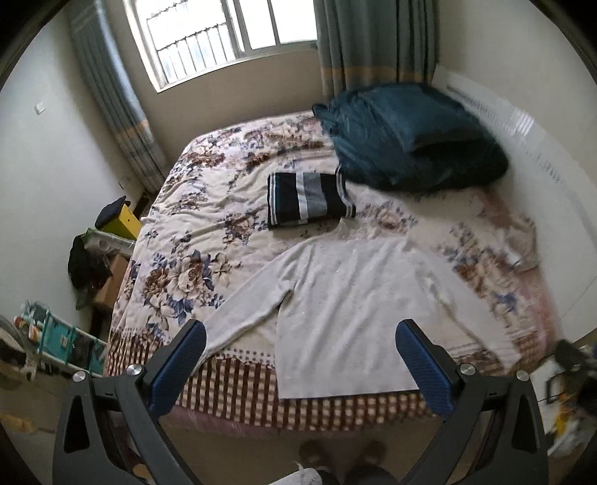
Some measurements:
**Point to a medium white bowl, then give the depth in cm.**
I can't see the medium white bowl here.

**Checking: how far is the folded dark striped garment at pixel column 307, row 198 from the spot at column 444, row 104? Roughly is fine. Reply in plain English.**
Between the folded dark striped garment at pixel column 307, row 198 and the spot at column 444, row 104, the distance is 73 cm.

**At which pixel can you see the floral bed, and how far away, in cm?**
column 209, row 194, 81 cm

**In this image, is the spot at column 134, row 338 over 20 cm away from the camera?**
yes

